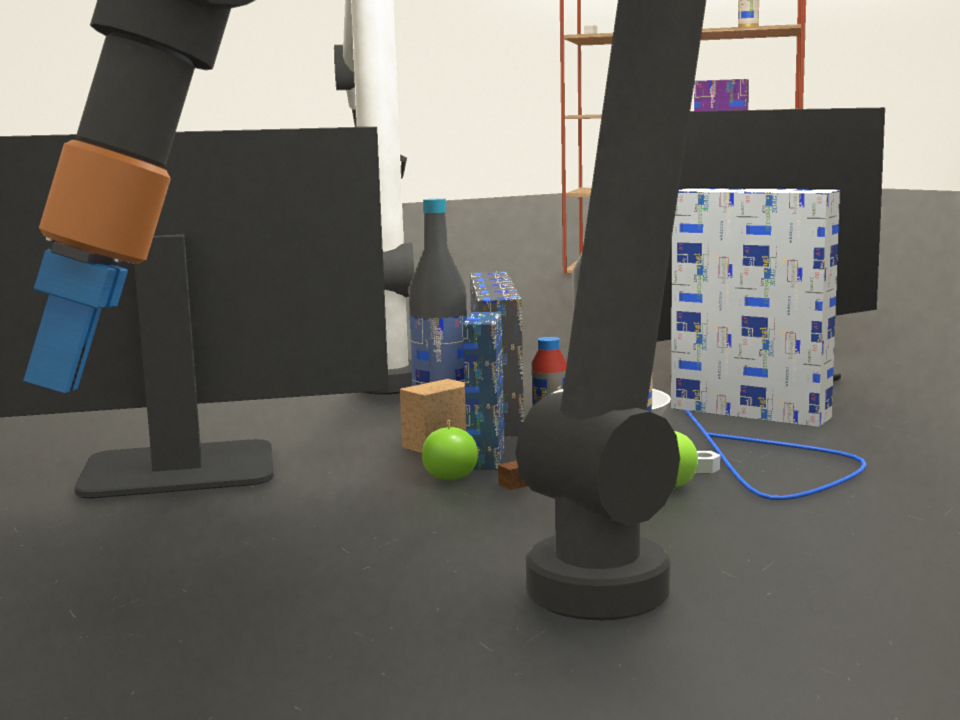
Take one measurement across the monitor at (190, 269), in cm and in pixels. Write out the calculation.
Actual span: about 40.2 cm
Endpoints: (187, 131), (196, 489)
Span in the image = sqrt((196 - 187)^2 + (489 - 131)^2) = 358 px
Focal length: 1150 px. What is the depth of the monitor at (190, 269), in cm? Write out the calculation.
Depth = focal length * actual span / span in the image = 1150 * 40.2 / 358 = 129.1 cm
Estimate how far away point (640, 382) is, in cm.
92.0
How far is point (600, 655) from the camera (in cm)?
85.9
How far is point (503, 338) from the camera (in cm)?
145.0
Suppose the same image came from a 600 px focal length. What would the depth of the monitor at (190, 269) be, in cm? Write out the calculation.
Depth = focal length * actual span / span in the image = 600 * 40.2 / 358 = 67.4 cm
